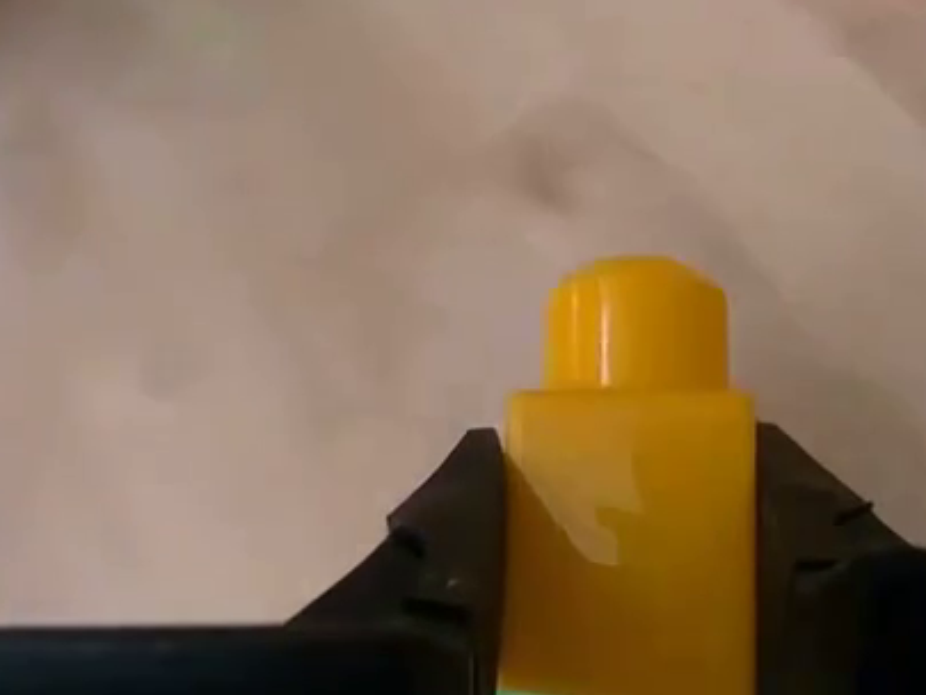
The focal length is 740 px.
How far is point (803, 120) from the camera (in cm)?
17.7
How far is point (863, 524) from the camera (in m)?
0.08
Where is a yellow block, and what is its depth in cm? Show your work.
Pixel: (629, 440)
Endpoints: (511, 488), (753, 488)
Size in the image = 753 − 511 = 242 px
True size ≈ 3.2 cm
Depth = focal length × true size ÷ size in the image = 740 × 3.2 ÷ 242 = 9.8 cm
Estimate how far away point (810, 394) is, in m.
0.17
